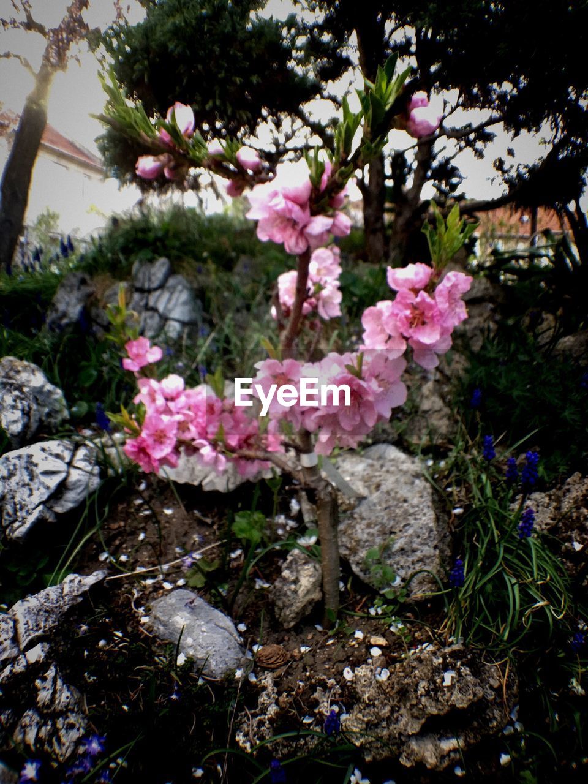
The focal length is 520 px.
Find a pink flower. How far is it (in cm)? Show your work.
Location: (452, 299)
Opposite edges: (448, 332), (456, 272)
Size in the image = √((456 − 448)² + (332 − 272)²) = 61 px
Real size ≈ 3.8 cm
Depth = focal length × real size / size in the image = 520 × 3.8 / 61 = 32.4 cm
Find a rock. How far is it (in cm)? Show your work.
Location: (427, 705)
Opposite edges: (343, 727), (515, 686)
Size in the image = √((515 − 343)² + (727 − 686)²) = 177 px
Real size ≈ 13.1 cm
Depth = focal length × real size / size in the image = 520 × 13.1 / 177 = 38.5 cm
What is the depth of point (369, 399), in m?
0.349
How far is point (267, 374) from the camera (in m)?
0.370
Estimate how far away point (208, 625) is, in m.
0.445
